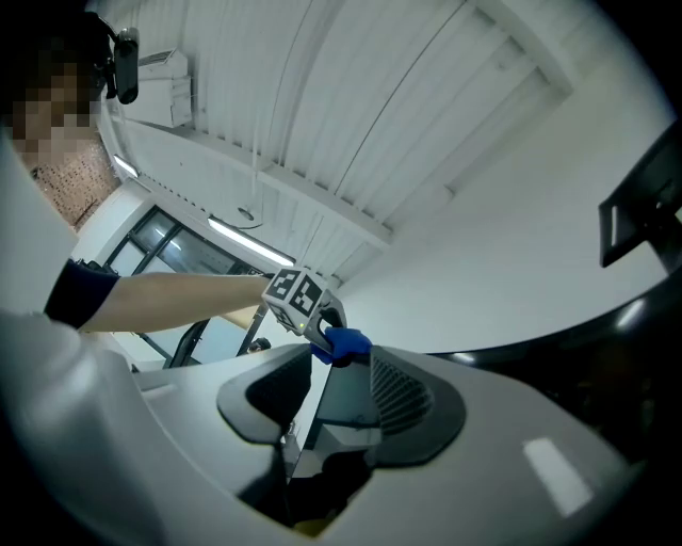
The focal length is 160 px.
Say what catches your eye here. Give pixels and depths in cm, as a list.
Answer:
- cloth (347, 342): 30.7 cm

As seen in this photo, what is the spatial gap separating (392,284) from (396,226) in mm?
583

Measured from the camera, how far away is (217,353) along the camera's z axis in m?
1.912

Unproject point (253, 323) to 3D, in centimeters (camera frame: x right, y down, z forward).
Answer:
(-142.8, 87.4, 231.2)

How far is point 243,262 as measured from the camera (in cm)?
259.6

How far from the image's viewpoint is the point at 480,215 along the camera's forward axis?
0.650m

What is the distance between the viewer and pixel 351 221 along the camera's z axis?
131.4 cm

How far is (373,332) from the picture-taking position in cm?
112.3

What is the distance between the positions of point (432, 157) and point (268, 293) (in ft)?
4.042

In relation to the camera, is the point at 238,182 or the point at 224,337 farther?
the point at 224,337

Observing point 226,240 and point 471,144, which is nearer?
point 471,144

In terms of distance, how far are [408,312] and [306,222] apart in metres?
1.423

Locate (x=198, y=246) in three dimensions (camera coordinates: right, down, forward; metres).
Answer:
(-2.750, -0.420, 2.471)

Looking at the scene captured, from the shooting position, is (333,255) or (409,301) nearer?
(409,301)

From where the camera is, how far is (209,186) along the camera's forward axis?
5.569 feet

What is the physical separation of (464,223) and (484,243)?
205 mm

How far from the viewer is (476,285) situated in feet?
1.857

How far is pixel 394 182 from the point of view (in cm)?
111.6
